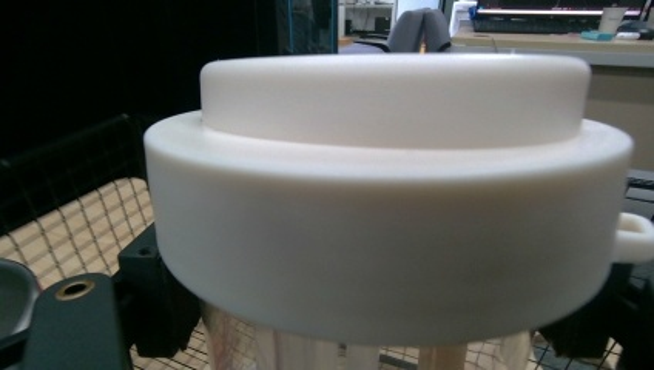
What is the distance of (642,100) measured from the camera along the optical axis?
41.65 inches

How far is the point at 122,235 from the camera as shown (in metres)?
0.38

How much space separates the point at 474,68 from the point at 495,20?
5.425 feet

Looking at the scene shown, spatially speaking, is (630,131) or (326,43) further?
(326,43)

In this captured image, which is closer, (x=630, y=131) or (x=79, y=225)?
(x=79, y=225)

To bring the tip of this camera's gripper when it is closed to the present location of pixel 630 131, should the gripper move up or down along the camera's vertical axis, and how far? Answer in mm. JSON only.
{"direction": "up", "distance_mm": 188}

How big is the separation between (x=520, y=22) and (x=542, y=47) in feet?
1.10

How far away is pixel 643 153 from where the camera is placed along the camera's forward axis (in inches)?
44.05

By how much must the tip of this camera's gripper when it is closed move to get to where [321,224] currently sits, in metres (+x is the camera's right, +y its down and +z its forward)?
(-0.010, -0.002, -0.061)

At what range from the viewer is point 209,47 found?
4.064 ft

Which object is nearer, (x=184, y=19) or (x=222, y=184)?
(x=222, y=184)

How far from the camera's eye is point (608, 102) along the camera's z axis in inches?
43.13

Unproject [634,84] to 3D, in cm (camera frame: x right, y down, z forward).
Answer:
(97.3, -32.0, 104.7)

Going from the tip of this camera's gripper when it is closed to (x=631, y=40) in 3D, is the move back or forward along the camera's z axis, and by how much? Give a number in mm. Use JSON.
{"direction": "forward", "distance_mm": 968}

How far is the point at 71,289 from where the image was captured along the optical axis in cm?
7.6

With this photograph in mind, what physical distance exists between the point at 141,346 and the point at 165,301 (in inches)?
0.70

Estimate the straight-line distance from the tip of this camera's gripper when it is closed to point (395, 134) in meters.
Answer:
0.06

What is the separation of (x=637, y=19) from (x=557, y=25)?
26.3 cm

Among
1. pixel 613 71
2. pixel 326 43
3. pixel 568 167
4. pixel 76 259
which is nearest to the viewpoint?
pixel 568 167

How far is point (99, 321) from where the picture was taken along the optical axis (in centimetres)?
6.6

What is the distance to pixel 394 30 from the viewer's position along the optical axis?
2.73 metres

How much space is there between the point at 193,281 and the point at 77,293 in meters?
0.04

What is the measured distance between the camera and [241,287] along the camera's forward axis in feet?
0.19

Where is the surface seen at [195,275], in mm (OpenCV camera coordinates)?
(-24, 17, 63)

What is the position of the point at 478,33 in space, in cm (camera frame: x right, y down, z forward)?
(61.6, -61.3, 133.4)

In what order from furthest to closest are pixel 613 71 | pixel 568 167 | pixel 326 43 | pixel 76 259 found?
pixel 326 43 > pixel 613 71 > pixel 76 259 > pixel 568 167
